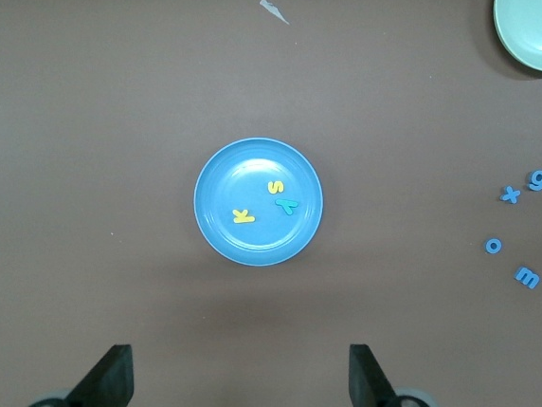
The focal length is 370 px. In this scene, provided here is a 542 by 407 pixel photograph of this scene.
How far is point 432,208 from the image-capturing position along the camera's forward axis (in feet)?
1.958

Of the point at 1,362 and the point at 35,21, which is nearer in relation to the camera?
the point at 35,21

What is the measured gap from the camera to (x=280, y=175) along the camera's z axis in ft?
1.901

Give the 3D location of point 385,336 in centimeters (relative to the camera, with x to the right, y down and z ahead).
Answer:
(19.2, 22.4, 61.3)

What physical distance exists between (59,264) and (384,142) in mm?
562

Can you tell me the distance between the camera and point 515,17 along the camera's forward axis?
566 millimetres

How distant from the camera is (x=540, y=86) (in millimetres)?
585

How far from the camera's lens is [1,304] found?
1.947 ft

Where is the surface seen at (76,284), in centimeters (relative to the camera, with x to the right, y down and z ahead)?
(-32.1, 13.3, 59.4)

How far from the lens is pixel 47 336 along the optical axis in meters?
0.600

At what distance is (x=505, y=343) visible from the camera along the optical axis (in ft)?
2.031

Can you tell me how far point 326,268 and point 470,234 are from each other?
0.242m

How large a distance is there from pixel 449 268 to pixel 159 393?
0.532 metres

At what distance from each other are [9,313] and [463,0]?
88.3 centimetres

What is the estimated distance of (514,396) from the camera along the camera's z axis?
0.627 meters

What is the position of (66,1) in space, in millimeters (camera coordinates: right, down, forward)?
(-310, -306, 557)

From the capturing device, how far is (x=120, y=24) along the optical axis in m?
0.562

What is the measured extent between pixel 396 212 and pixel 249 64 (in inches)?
12.94

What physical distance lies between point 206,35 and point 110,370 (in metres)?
0.543
